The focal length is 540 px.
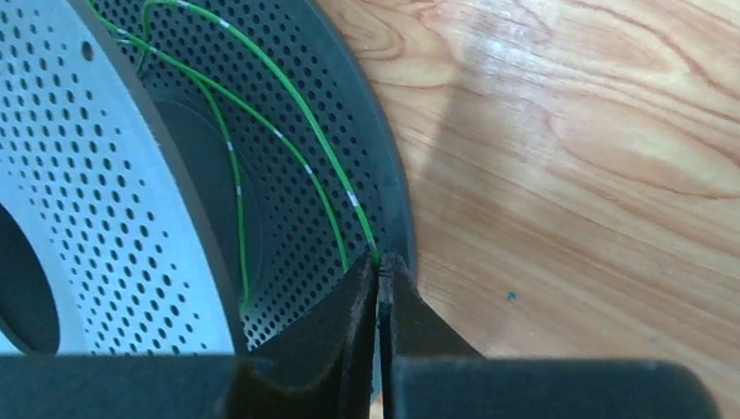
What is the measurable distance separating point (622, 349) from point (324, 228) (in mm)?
89

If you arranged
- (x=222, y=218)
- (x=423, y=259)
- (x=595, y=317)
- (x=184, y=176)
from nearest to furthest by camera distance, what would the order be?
1. (x=184, y=176)
2. (x=595, y=317)
3. (x=423, y=259)
4. (x=222, y=218)

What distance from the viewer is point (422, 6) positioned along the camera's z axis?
0.130 m

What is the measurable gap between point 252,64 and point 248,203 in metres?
0.047

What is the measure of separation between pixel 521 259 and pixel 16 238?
0.488ft

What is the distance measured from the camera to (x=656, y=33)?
0.338ft

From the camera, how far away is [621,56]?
0.355 feet

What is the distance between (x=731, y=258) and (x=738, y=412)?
38 mm

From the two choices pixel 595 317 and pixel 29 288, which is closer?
pixel 595 317

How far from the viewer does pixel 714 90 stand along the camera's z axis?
101 mm

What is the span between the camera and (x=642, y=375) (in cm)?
3.3

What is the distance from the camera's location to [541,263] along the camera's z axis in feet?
0.439

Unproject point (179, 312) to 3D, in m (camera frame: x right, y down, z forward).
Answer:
(-0.041, 0.022, 0.120)

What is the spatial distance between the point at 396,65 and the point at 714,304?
94 millimetres

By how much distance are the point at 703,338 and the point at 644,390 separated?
0.105 meters

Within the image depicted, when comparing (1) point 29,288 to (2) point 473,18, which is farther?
(1) point 29,288

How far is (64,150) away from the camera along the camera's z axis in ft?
0.401

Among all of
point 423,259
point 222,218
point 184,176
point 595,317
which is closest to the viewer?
point 184,176

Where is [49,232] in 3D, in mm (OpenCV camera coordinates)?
(-80, 6, 139)

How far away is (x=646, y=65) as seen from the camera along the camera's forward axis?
0.348 feet

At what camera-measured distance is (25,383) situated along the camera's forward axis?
35mm

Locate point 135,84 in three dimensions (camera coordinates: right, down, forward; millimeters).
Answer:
(-46, -25, 108)

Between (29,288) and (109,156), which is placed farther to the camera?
(29,288)
